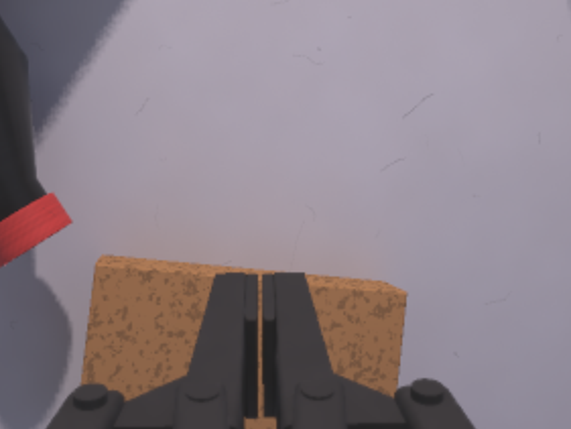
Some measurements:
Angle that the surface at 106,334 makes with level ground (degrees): 0
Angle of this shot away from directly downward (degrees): 10
